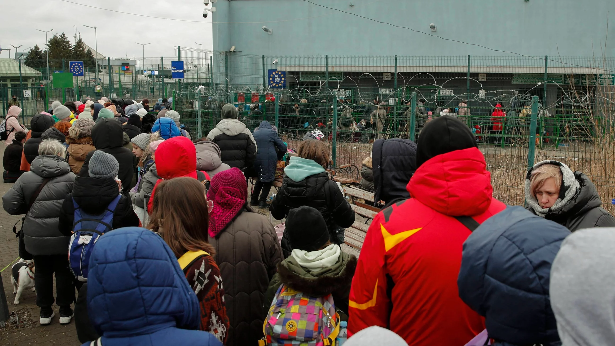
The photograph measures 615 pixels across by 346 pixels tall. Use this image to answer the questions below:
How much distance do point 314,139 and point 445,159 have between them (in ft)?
9.41

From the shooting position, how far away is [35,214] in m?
4.57

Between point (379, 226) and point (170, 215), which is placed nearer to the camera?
point (379, 226)

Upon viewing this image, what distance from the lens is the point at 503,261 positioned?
145 centimetres

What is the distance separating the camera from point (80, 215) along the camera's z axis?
4.05 meters

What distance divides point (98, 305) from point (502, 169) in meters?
7.74

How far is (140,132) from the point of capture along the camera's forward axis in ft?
32.3

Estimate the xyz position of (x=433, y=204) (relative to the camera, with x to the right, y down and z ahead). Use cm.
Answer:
(56, 14, 212)

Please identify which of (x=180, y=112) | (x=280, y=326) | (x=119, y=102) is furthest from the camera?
(x=119, y=102)

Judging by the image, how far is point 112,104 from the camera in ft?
45.2

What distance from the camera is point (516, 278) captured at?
1438 millimetres

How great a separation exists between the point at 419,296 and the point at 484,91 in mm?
11612

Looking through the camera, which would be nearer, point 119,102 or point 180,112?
point 180,112

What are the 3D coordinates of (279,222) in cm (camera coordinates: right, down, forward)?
(-47, 82, 800)

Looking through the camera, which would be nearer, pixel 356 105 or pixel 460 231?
pixel 460 231

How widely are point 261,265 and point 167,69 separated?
905 inches

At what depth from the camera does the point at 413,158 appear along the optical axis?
3.00 m

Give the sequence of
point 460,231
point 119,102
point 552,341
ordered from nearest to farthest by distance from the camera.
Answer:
point 552,341
point 460,231
point 119,102

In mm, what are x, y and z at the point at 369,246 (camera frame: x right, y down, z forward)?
(282, 334, 2158)

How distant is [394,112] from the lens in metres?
11.0

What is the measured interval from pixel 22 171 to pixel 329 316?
838cm

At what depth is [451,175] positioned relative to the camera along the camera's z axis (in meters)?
2.12

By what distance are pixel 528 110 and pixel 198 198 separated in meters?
8.07
